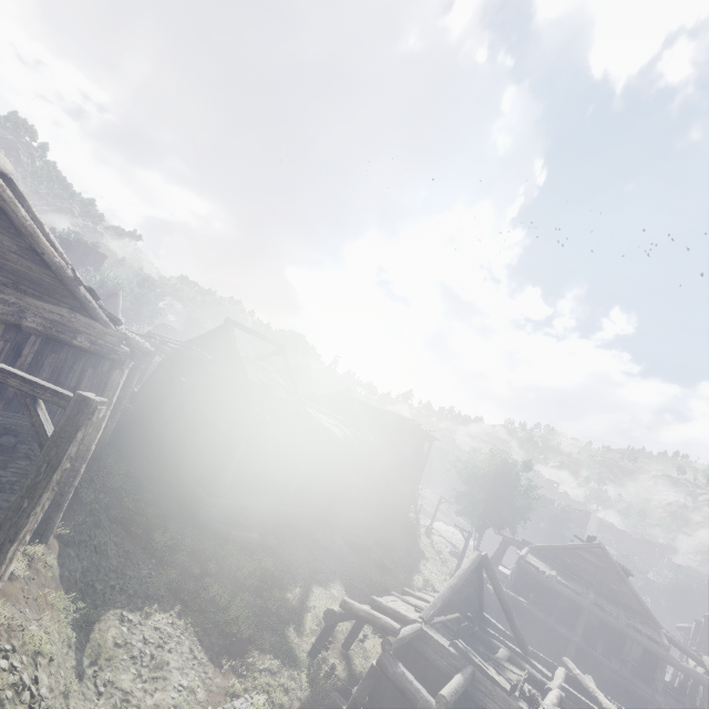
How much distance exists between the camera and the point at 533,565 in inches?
1094

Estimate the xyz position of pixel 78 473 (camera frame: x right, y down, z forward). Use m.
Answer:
(-7.83, 3.38, 10.05)

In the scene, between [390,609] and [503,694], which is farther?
[390,609]

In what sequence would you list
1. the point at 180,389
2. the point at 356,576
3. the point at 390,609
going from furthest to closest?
1. the point at 180,389
2. the point at 356,576
3. the point at 390,609

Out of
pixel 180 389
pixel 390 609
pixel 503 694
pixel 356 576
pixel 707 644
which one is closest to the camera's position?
pixel 503 694

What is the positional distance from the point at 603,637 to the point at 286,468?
81.1ft

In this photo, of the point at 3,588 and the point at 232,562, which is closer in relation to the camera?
the point at 3,588

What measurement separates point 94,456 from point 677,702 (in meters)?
35.8

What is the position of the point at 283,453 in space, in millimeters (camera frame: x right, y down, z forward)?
(-4705, 6529, 23344)

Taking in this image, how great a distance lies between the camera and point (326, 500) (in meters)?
27.3

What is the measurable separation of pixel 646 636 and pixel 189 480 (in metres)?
29.3

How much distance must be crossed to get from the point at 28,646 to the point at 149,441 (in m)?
15.4

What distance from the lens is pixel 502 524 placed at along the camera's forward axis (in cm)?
3631

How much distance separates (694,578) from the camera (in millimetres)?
57031

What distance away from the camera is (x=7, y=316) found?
8492 mm

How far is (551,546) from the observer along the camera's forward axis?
27891 millimetres

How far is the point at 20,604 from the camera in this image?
7.72 meters

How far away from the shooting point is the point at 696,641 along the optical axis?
3011 centimetres

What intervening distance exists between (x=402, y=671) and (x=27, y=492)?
1258 centimetres

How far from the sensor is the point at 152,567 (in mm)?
12969

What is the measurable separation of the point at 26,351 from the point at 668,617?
321 feet

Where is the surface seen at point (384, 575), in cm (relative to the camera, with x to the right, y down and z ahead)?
(205, 1488, 2388)

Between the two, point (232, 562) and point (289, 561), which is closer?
point (232, 562)
